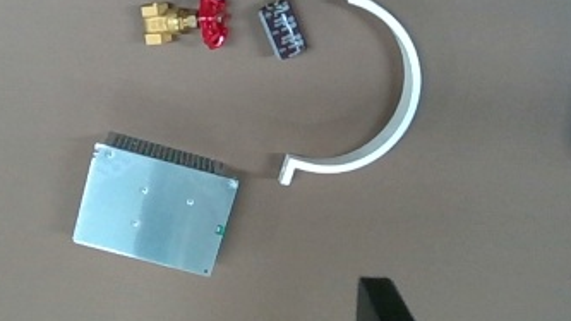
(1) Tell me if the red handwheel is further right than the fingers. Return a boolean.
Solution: True
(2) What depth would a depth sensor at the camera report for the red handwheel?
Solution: Around 549 millimetres.
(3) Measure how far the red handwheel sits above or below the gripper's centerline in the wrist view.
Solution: 76 millimetres up.
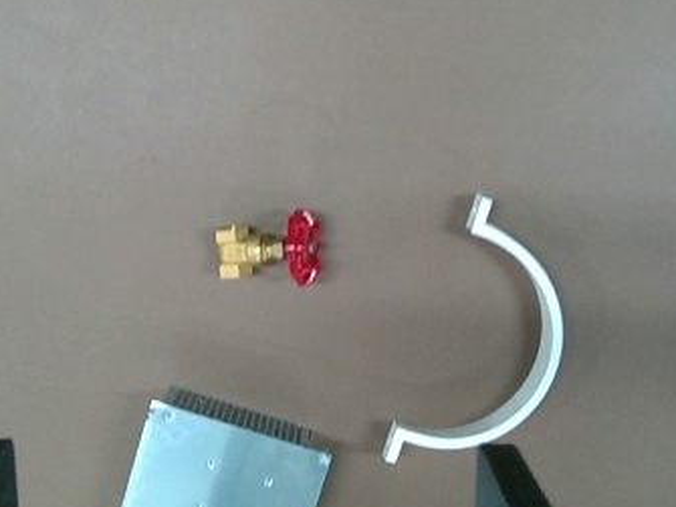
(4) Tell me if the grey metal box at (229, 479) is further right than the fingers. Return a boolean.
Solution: False
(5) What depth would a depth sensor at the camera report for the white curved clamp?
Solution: Around 547 millimetres.
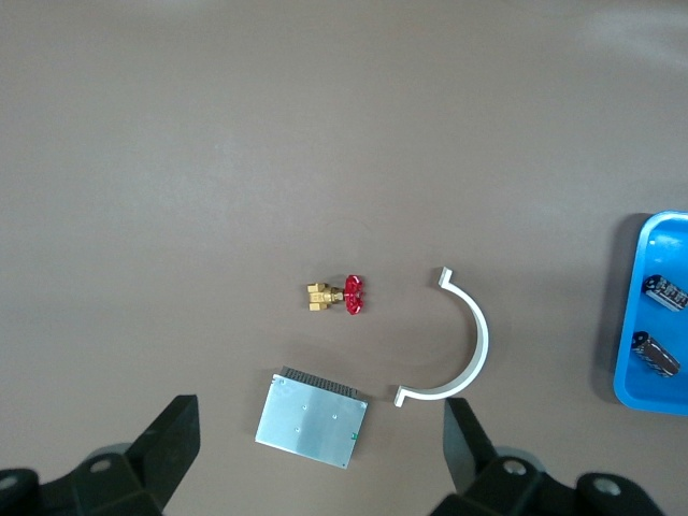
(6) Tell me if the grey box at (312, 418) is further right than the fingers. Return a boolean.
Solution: False
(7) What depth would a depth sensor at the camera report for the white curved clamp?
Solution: Around 557 millimetres.
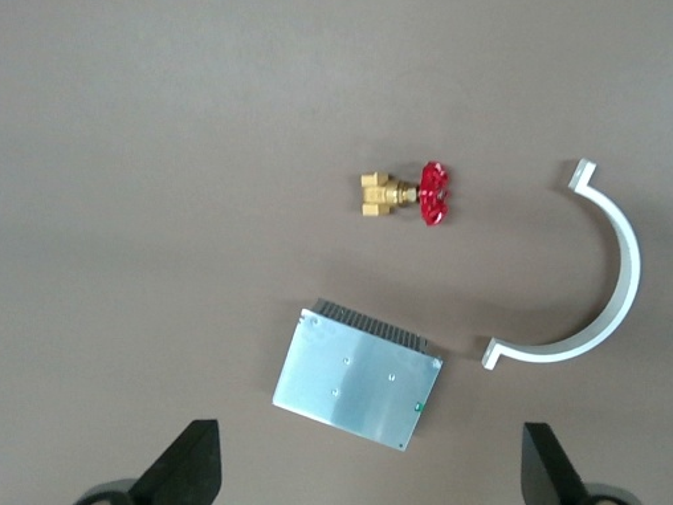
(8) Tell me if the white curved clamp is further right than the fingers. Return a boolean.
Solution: True
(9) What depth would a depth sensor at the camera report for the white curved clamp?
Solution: Around 442 millimetres.
